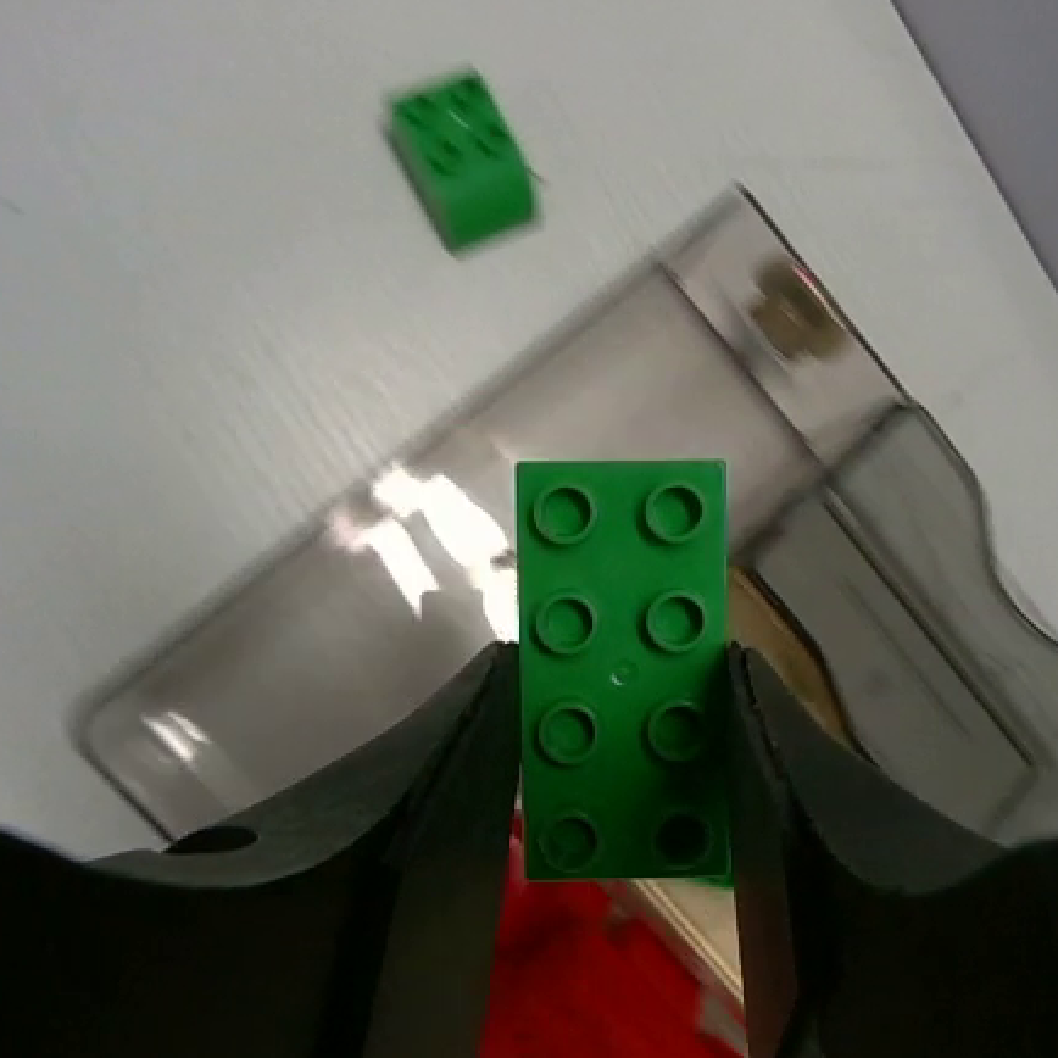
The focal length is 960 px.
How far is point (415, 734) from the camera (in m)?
0.104
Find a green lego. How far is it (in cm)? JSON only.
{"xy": [620, 535], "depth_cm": 14.1}
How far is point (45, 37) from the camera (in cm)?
28.2
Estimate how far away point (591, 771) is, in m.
0.140
